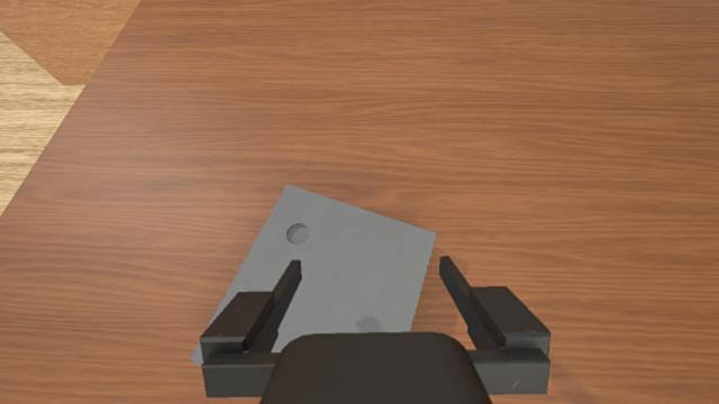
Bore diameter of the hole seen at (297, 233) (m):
0.017 metres
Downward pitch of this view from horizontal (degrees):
63°
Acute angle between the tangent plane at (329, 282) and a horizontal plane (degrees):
0°
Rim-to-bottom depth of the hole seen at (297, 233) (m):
0.003 metres
